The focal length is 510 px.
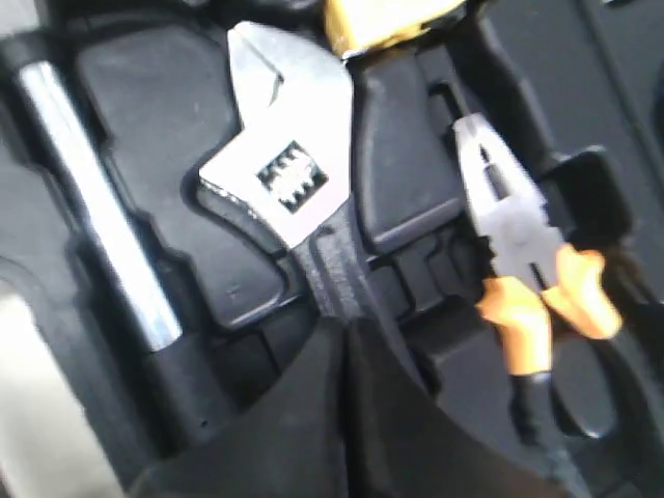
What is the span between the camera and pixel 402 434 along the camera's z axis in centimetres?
7.0

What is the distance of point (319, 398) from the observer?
8.0 cm

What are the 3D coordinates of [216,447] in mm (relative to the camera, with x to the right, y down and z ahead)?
(-14, 27, 64)

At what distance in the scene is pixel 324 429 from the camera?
7.1cm

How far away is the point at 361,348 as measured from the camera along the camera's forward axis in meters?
0.10

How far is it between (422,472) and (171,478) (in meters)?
0.03

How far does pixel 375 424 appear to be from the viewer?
0.07 meters

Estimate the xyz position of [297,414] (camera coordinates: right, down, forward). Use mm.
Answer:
(-5, 27, 74)

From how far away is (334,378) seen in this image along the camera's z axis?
0.09 m

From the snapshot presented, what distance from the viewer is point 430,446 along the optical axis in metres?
0.07

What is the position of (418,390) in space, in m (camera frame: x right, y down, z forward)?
(0.014, 0.026, 0.084)

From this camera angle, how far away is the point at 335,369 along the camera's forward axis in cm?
9.1

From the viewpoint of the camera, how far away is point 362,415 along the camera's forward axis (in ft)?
0.25
